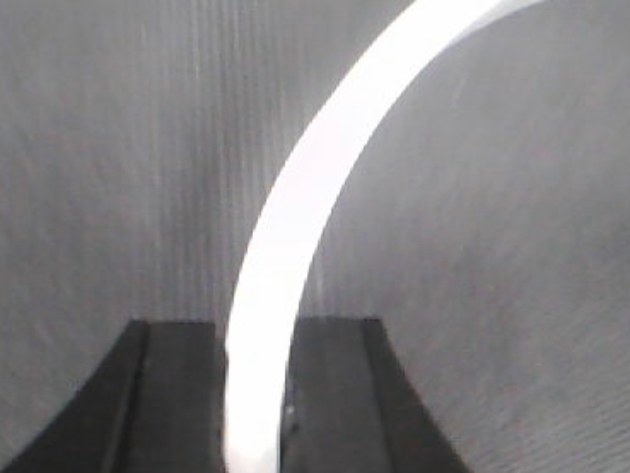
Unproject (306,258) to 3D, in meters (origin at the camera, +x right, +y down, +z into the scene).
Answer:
(-0.001, 0.003, 0.113)

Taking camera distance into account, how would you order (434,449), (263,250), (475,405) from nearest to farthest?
(434,449), (263,250), (475,405)

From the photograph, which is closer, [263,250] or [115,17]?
[263,250]

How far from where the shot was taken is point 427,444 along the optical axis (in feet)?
0.306

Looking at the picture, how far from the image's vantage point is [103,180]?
7.11 inches

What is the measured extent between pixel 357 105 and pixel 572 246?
0.273 ft

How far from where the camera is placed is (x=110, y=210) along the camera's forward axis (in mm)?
179

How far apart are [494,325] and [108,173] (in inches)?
3.45

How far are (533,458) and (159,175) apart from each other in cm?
9.5

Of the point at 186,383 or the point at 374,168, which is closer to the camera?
the point at 186,383

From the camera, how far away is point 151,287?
0.177 m

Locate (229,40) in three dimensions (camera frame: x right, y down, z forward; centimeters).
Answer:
(-2.0, -4.5, 19.0)

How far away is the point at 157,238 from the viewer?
0.179 meters

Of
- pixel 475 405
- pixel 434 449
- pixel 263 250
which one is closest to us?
pixel 434 449

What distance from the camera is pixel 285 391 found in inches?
3.99

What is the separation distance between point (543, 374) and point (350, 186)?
54mm

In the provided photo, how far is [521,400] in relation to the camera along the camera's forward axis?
17.6 centimetres

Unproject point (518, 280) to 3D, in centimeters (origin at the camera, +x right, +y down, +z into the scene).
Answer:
(4.2, 0.9, 18.1)

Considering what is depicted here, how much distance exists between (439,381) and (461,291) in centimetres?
1.9

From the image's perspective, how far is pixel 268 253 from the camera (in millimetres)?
113

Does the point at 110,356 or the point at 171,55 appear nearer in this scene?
the point at 110,356

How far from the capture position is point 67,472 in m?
0.084
